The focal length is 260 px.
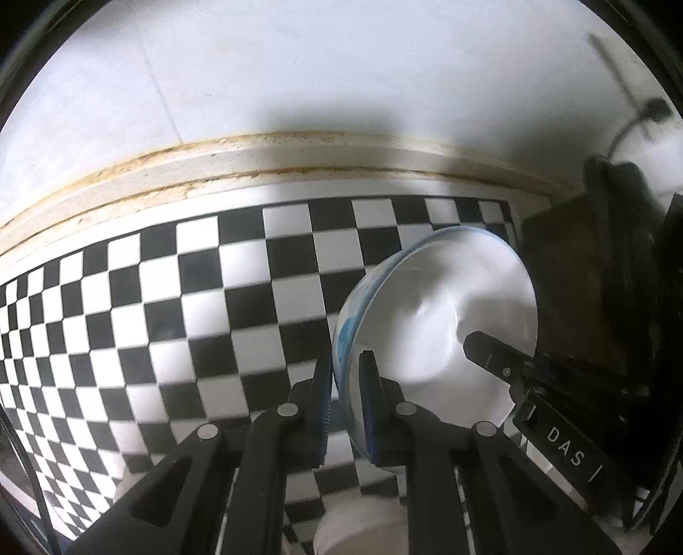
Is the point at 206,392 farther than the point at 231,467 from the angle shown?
Yes

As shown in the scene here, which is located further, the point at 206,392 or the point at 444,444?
the point at 206,392

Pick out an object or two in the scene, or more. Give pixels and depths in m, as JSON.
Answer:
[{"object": "pale raised ledge", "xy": [256, 158], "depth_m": 0.229}, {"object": "checkerboard mat", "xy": [171, 299], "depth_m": 0.215}, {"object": "white bowl", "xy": [440, 316], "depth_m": 0.167}, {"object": "white wall", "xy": [299, 64], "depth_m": 0.131}]

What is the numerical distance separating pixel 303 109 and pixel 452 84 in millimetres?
128

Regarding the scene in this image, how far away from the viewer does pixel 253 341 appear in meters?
0.234

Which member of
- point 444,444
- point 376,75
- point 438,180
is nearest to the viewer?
point 444,444

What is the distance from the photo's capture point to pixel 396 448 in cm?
6.4

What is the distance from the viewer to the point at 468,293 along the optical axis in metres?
0.158

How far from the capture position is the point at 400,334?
16.9cm

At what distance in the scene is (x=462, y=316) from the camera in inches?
6.50

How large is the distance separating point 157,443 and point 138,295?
6.36 inches

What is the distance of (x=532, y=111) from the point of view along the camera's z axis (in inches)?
6.53

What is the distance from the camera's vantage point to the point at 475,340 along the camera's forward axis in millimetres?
159

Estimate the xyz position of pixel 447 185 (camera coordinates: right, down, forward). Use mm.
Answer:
(137, -135, 306)

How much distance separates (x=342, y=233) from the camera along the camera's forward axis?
26.4 cm

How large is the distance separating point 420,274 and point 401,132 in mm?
169

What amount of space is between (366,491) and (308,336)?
8.04 inches

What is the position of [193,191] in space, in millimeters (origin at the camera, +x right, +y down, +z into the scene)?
(-155, -101, 227)
